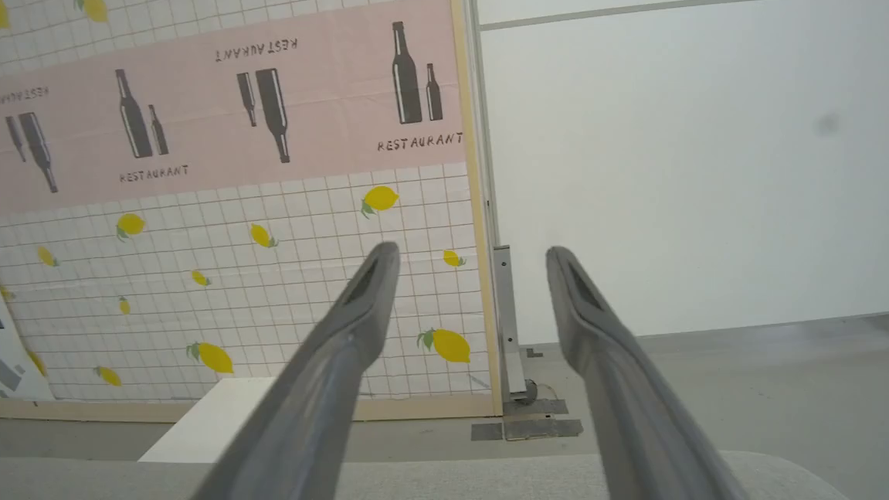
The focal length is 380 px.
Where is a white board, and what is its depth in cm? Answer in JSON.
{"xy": [721, 135], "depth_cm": 90.2}
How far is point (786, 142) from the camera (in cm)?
89.4
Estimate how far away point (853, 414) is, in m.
0.79
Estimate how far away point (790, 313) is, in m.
1.00
